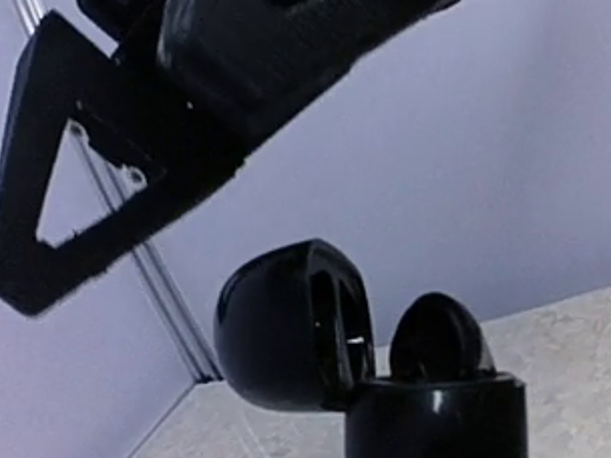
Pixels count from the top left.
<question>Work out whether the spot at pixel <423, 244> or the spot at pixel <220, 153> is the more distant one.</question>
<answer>spot at pixel <423, 244></answer>
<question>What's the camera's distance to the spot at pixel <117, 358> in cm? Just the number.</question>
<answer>89.7</answer>
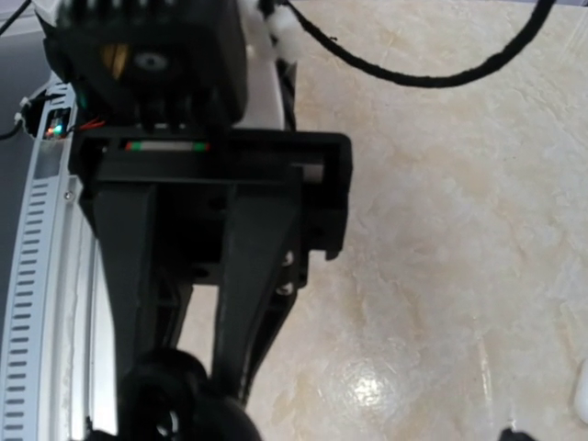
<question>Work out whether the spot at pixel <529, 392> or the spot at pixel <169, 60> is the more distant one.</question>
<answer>spot at pixel <529, 392></answer>
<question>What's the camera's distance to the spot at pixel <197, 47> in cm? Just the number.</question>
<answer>8.8</answer>
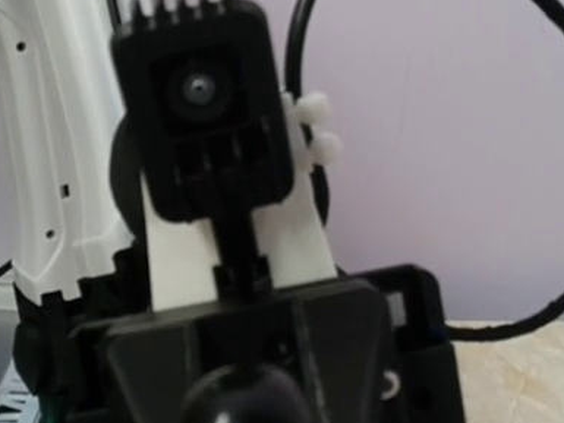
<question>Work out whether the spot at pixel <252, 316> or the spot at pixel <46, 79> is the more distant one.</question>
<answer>spot at pixel <46, 79></answer>
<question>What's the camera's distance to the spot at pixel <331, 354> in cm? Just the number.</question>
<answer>15.1</answer>
